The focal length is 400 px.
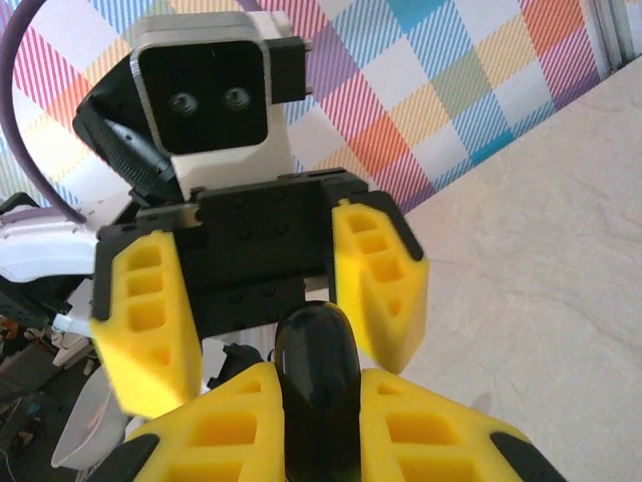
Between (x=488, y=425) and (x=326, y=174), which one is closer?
(x=488, y=425)

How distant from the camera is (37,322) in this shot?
1.331 feet

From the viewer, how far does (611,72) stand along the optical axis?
2.299 feet

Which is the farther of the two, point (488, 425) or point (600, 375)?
point (600, 375)

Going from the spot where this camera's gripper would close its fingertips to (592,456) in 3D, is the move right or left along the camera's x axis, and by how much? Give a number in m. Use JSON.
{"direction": "right", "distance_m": 0.239}

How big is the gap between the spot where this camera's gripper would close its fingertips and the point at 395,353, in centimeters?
3.1

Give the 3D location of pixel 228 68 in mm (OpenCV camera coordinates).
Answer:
(-28, -56, 127)

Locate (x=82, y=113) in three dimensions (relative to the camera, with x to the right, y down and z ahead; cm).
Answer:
(-14.0, -7.7, 23.4)

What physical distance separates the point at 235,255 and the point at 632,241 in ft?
1.58

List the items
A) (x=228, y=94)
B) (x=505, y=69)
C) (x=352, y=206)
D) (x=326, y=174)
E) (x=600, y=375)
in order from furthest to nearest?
(x=505, y=69), (x=600, y=375), (x=326, y=174), (x=352, y=206), (x=228, y=94)

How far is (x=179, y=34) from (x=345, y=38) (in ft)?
1.86

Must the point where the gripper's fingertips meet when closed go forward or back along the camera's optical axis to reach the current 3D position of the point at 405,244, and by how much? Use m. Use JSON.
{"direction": "forward", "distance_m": 0.047}

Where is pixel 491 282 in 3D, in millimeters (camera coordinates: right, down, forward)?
(232, 54, 522)

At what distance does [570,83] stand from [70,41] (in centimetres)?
83.3

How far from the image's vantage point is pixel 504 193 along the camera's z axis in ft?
2.03

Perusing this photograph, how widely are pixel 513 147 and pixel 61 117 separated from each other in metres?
0.75

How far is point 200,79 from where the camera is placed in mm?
126

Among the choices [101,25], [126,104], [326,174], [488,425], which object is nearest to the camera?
[488,425]

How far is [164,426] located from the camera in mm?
66

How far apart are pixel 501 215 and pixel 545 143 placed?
160mm

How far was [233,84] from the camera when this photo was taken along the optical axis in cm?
13.1

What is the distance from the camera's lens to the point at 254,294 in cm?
16.3

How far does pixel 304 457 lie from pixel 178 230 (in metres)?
0.10

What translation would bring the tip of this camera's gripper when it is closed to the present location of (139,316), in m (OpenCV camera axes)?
(-0.053, -0.013, 0.022)

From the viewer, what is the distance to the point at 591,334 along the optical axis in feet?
1.33

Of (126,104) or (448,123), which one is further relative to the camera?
(448,123)

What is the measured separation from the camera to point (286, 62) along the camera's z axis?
0.14 m
